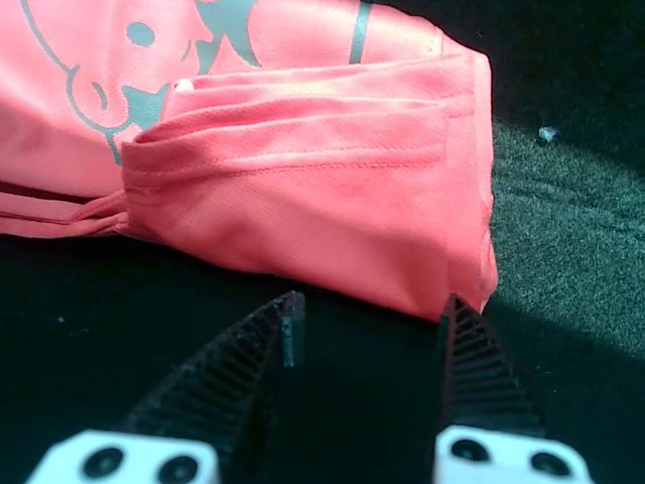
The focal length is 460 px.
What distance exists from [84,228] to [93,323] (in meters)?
0.055

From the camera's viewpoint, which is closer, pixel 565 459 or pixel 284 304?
pixel 565 459

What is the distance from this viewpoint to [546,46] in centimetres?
19.2

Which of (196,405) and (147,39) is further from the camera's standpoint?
(147,39)

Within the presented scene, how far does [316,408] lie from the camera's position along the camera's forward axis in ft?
0.759

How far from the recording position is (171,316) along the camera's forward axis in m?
0.223

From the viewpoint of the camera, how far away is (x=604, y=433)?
235mm

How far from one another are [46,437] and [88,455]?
0.207 m

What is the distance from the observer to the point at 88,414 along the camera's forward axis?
0.777 feet

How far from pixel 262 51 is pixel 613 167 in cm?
16.0

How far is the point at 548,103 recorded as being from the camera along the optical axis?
0.648ft

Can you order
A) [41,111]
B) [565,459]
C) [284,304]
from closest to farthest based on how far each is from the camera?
[565,459] → [284,304] → [41,111]

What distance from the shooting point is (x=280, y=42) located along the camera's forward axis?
0.595 feet

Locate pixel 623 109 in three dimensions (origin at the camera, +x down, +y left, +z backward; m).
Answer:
(-0.055, -0.132, -0.198)

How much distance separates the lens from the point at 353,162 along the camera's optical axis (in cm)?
16.1

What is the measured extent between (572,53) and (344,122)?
0.109 m

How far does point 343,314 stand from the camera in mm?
218

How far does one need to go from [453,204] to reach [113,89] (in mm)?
143

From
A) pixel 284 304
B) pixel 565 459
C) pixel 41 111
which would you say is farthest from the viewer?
pixel 41 111

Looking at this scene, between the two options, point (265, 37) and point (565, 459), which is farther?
point (265, 37)

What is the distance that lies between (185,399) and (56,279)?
0.538ft

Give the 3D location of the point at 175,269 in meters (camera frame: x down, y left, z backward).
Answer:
(0.016, 0.068, -0.218)

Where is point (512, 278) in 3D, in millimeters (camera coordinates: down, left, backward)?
(20, -91, -216)
